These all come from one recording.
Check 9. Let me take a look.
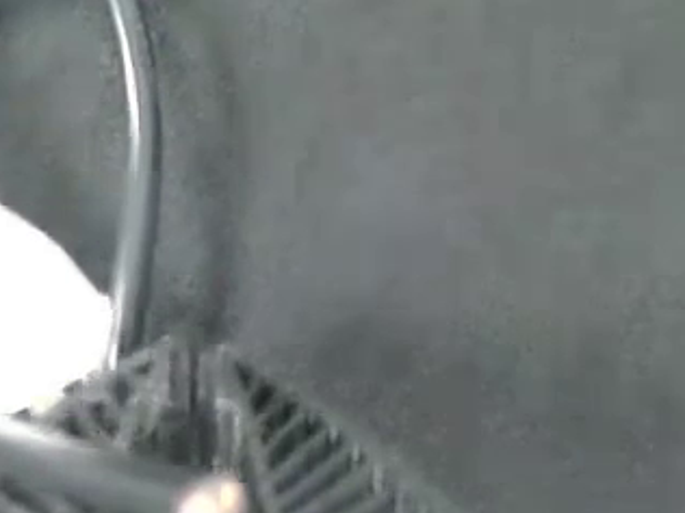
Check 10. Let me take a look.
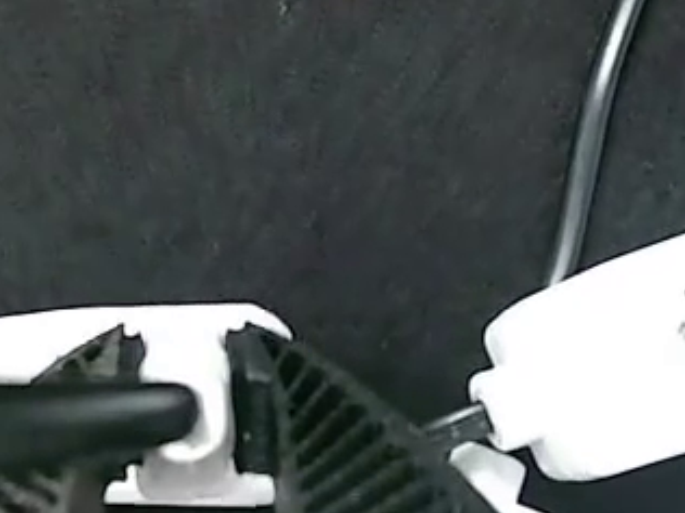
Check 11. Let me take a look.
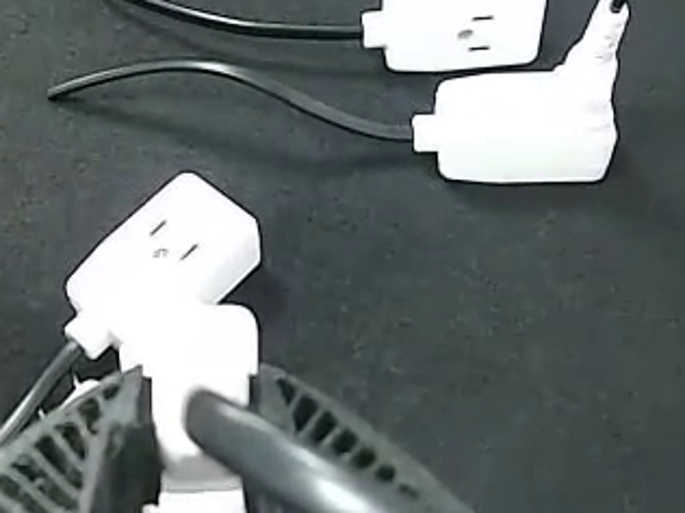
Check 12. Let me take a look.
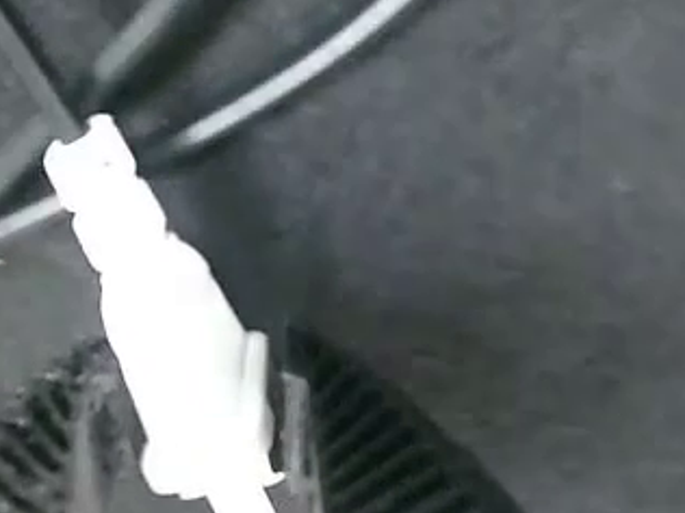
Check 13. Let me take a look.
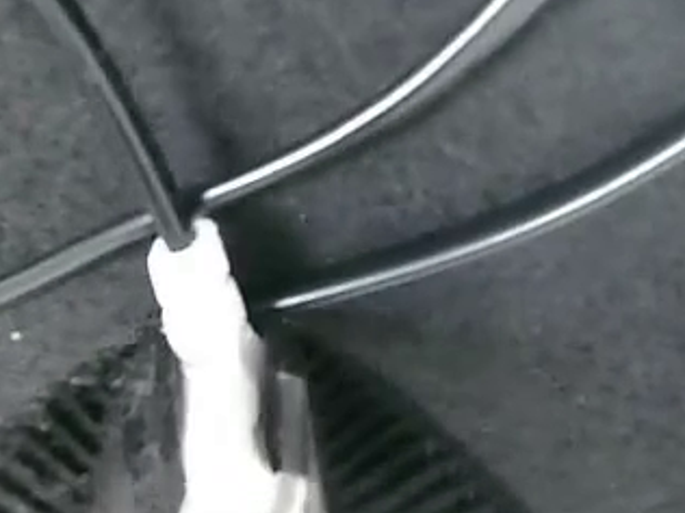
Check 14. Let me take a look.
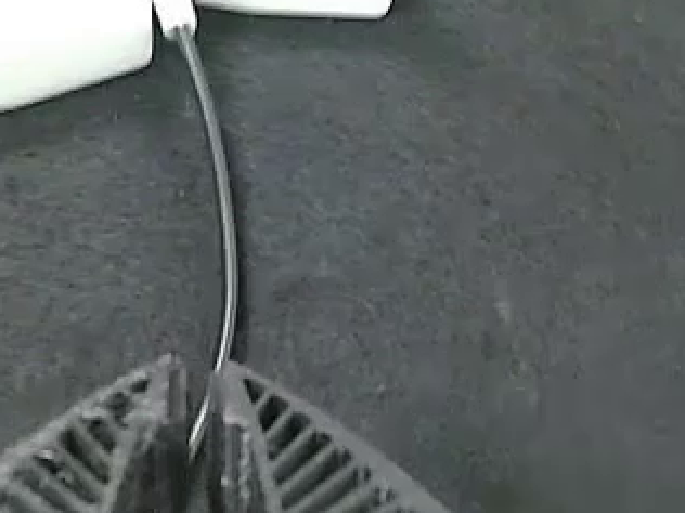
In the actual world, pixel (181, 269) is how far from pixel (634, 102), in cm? The actual distance between pixel (181, 269) and pixel (634, 102) is close to 10.5 cm.
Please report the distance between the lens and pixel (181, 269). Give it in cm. The range from the camera to pixel (181, 269) is 19.0 cm.
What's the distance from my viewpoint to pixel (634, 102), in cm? Relative to the camera, pixel (634, 102) sits at a depth of 21.9 cm.
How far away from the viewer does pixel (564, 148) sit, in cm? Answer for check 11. The distance between the lens and pixel (564, 148) is 27.9 cm.
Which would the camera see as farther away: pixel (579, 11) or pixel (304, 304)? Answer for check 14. Comparing how far pixel (579, 11) and pixel (304, 304) are from the camera, the farther is pixel (579, 11).
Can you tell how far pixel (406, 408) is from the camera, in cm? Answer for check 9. The z-distance from the camera to pixel (406, 408) is 14.3 cm.
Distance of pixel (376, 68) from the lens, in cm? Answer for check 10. The picture puts pixel (376, 68) at a depth of 18.3 cm.
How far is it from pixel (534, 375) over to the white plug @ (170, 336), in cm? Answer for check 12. Measured point to point, pixel (534, 375) and the white plug @ (170, 336) are 4.9 cm apart.
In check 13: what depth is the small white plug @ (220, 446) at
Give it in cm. Seen from the camera, the small white plug @ (220, 446) lies at a depth of 12.2 cm.
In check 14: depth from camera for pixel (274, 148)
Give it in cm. Seen from the camera, pixel (274, 148) lies at a depth of 20.4 cm.
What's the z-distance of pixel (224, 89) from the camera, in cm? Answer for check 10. Pixel (224, 89) sits 18.2 cm from the camera.
